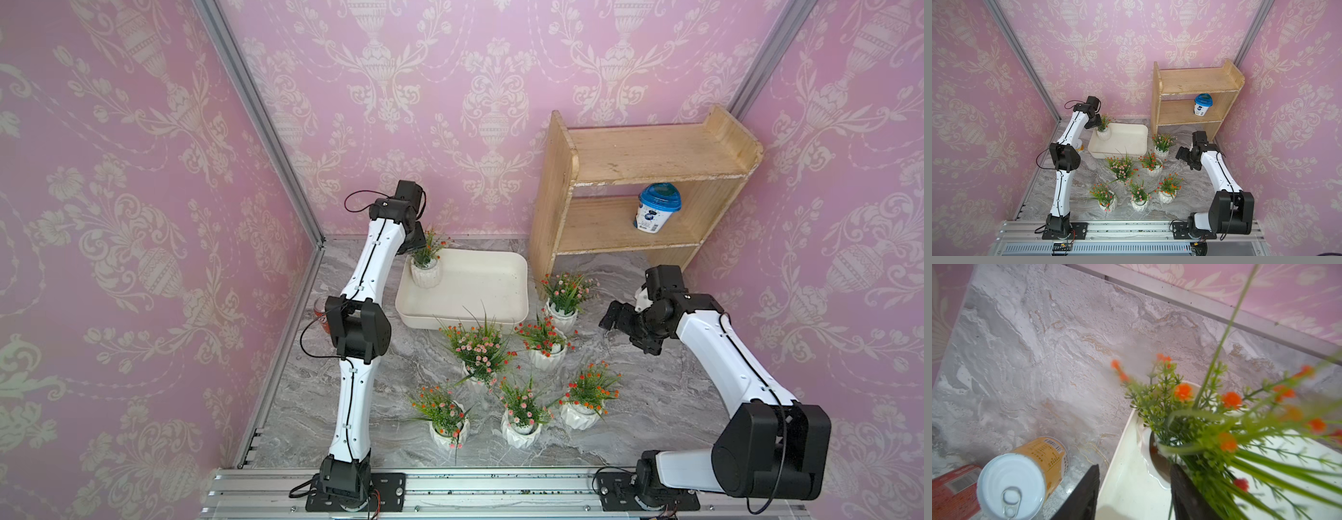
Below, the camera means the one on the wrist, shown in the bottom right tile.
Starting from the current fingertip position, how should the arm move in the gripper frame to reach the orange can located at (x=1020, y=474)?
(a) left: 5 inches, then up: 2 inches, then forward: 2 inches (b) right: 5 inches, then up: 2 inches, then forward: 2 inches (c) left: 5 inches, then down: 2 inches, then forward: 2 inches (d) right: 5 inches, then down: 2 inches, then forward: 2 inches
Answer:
c
